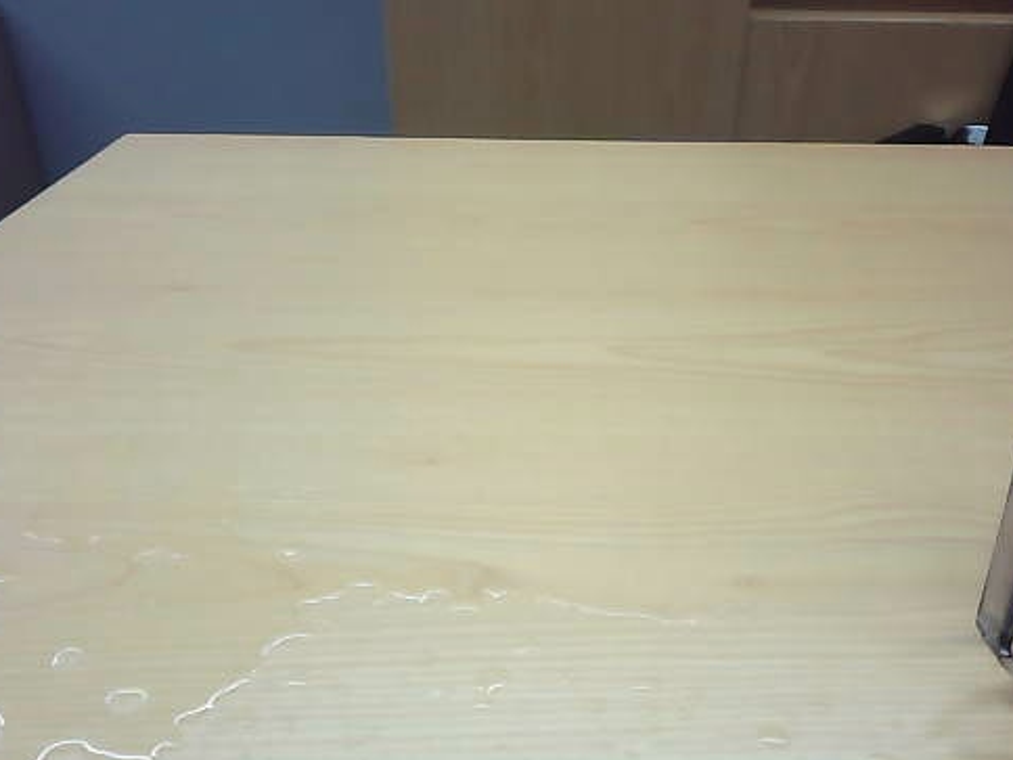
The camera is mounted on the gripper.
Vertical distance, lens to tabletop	0.214 m
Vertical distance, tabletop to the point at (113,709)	0.000 m
